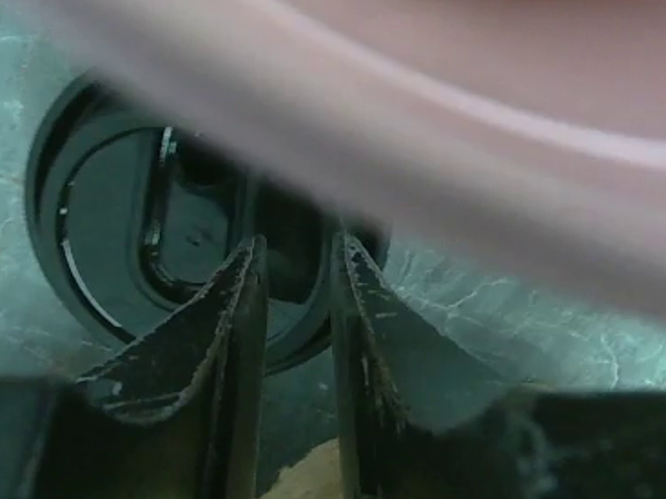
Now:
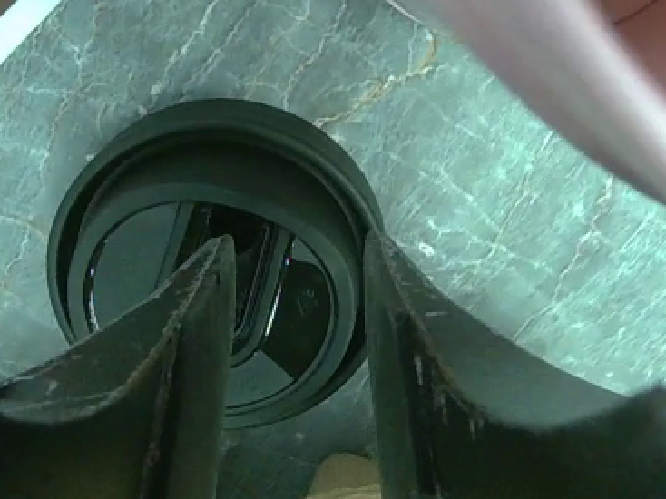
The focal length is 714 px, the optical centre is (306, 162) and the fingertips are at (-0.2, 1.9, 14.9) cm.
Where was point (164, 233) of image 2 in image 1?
[130, 170]
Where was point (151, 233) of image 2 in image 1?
[117, 172]
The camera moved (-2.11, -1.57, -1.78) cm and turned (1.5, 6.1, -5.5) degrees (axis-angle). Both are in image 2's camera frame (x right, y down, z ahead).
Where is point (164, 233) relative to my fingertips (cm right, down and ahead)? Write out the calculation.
In image 1: (130, 170)
Lens distortion: small
Corrected for the turn = (130, 170) rotated by (-1.5, -6.1, 5.5) degrees = (46, 168)
Parallax in x = 46 - 164 = -118 px
Pixels from centre = 46 - 306 = -260 px
Depth = (focal length * move right - pixels from centre * move ahead) / parallax = (714 * (-2.11) - (-260) * (-1.78)) / (-118) = (-1506.54 - 462.8) / (-118) = -1969.34 / (-118) = 16.7 cm
Right of the camera = (x - centre x) * depth / focal length = (164 - 306) * 16.7 / 714 = -3.3 cm
Down from the camera = (y - centre y) * depth / focal length = (233 - 162) * 16.7 / 714 = 1.7 cm
Offset = (right, down, depth) - fingertips = (-3.3, 1.7, 16.7) - (-0.2, 1.9, 14.9) = (-3.1, -0.2, 1.8) cm
Would closing now pinch that exact spot? maybe
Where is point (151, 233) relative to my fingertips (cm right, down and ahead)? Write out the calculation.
In image 1: (117, 172)
Lens distortion: small
Corrected for the turn = (117, 172) rotated by (-1.5, -6.1, 5.5) degrees = (32, 169)
Parallax in x = 32 - 151 = -119 px
Pixels from centre = 32 - 306 = -274 px
Depth = (focal length * move right - pixels from centre * move ahead) / parallax = (714 * (-2.11) - (-274) * (-1.78)) / (-119) = (-1506.54 - 487.72) / (-119) = -1994.26 / (-119) = 16.8 cm
Right of the camera = (x - centre x) * depth / focal length = (151 - 306) * 16.8 / 714 = -3.6 cm
Down from the camera = (y - centre y) * depth / focal length = (233 - 162) * 16.8 / 714 = 1.7 cm
Offset = (right, down, depth) - fingertips = (-3.6, 1.7, 16.8) - (-0.2, 1.9, 14.9) = (-3.4, -0.2, 1.9) cm
Would closing now pinch that exact spot? maybe
